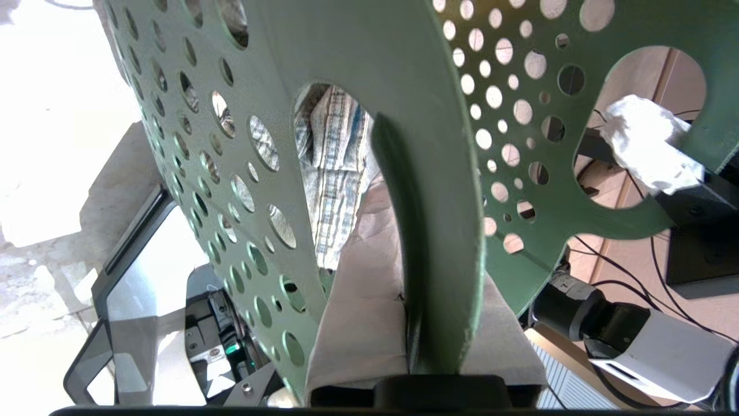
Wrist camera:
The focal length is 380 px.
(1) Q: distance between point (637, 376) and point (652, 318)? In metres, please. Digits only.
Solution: 0.071
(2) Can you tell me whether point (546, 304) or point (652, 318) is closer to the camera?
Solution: point (652, 318)
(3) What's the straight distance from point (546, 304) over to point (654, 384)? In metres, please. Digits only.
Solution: 0.141
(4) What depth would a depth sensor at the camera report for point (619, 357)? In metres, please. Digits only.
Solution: 0.443
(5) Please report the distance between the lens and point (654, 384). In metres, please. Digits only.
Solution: 0.415
